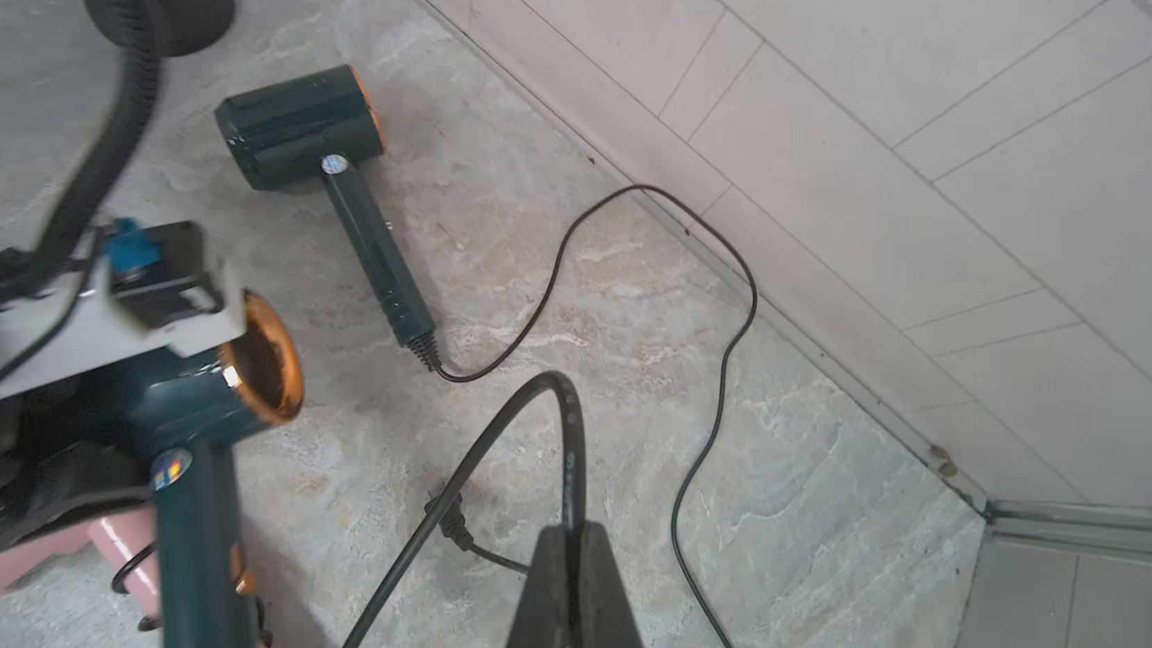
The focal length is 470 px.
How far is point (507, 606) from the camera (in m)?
0.368
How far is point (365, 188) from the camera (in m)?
0.407
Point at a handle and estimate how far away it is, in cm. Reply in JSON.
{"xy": [360, 215], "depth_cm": 39.9}
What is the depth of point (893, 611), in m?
0.445
